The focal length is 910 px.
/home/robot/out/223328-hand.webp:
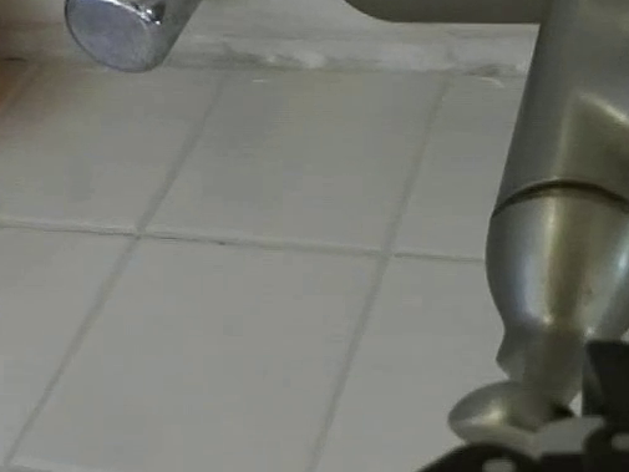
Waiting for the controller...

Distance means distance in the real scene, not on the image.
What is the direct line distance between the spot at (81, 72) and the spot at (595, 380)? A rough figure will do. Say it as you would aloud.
thirty-nine centimetres

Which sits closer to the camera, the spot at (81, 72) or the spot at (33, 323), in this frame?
the spot at (33, 323)

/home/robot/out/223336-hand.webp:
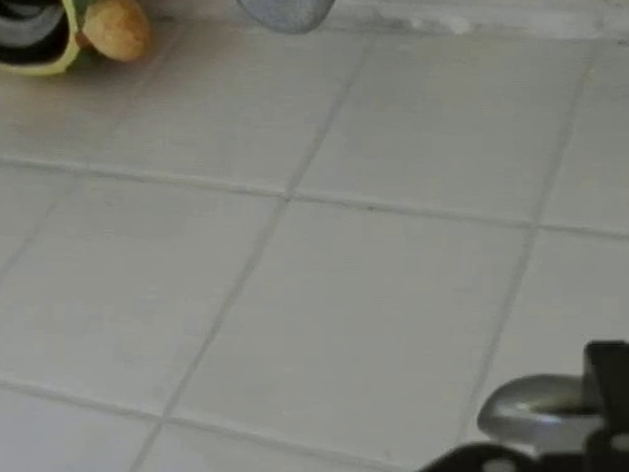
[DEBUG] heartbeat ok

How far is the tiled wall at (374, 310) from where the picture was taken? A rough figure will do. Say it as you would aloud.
thirty-four centimetres

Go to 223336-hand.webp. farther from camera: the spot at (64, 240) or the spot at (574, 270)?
the spot at (64, 240)

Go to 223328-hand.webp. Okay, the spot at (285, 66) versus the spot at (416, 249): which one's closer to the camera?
the spot at (416, 249)

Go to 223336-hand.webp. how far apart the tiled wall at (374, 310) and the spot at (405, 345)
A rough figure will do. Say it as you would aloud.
two centimetres

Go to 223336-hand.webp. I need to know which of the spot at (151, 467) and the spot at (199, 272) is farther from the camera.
the spot at (199, 272)

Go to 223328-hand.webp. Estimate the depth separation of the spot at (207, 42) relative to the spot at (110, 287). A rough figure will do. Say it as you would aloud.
eight centimetres

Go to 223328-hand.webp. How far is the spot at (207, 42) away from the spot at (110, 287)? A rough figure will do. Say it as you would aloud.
fourteen centimetres

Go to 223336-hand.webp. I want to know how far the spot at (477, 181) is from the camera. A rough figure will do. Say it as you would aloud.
thirty-seven centimetres

